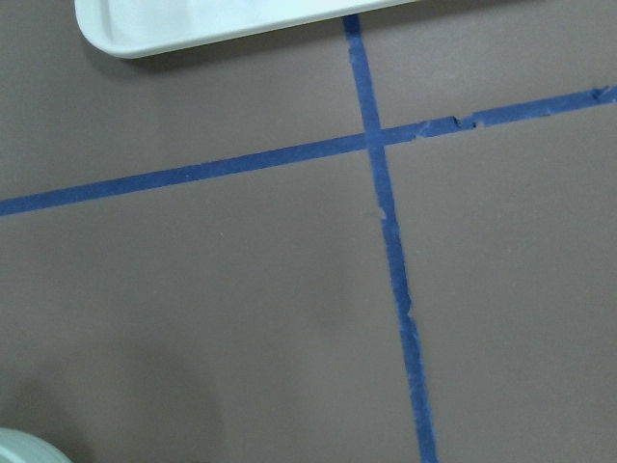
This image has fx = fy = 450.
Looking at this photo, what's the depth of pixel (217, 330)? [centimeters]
Approx. 26.4 cm.
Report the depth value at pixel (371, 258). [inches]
Approx. 10.2 in.
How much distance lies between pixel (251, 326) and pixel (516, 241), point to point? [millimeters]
Approx. 161 mm.
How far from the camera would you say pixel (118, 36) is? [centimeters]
Approx. 27.6 cm.
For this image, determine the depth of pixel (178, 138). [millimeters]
Approx. 275 mm.
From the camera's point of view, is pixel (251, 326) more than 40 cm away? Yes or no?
No.
